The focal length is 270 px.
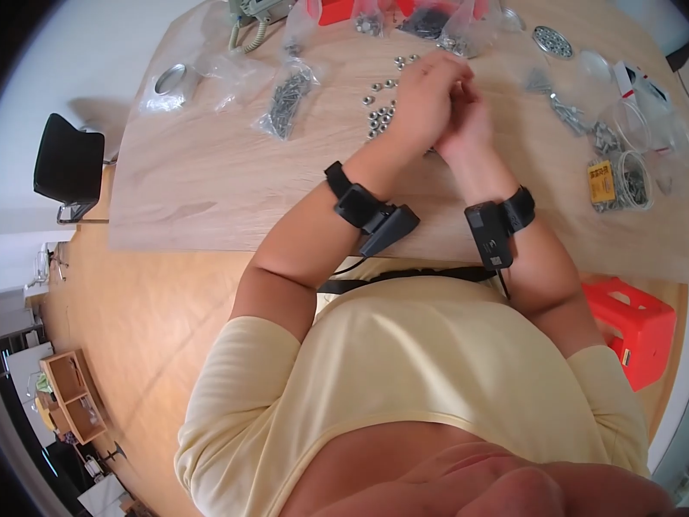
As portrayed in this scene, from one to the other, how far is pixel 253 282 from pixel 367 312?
0.13 metres

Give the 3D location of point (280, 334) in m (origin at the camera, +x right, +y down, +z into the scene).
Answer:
(-0.060, 0.069, 0.232)

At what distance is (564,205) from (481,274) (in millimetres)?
167

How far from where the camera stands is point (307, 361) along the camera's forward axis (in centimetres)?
20.7

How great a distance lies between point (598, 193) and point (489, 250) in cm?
23.5

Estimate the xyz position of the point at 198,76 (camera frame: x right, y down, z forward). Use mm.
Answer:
(-325, -391, 403)

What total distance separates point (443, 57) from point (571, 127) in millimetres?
264

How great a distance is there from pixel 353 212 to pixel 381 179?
0.04 m

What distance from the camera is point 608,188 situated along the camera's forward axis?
0.682ft

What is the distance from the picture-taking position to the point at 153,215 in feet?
1.45

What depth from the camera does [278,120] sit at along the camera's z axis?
0.36 meters

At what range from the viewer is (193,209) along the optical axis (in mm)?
414

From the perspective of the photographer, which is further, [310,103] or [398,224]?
[310,103]

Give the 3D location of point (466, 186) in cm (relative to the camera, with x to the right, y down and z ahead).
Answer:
(12.7, -7.8, 25.1)

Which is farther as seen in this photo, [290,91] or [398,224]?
[290,91]

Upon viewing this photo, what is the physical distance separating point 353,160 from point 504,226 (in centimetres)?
16.4

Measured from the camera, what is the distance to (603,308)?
0.56m

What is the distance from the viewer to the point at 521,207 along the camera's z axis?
223 millimetres

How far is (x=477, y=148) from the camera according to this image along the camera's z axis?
0.23 meters

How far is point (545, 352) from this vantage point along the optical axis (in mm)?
156
